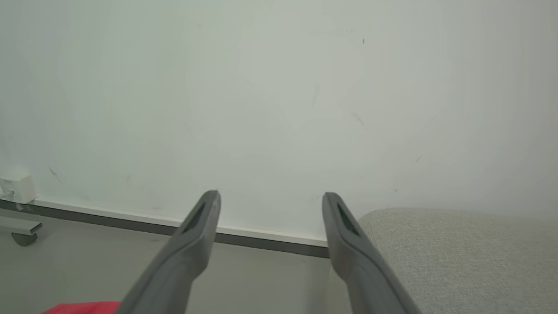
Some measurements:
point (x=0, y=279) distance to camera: 607 mm
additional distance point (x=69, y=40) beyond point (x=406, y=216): 225 mm
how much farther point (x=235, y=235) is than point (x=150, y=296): 721 mm
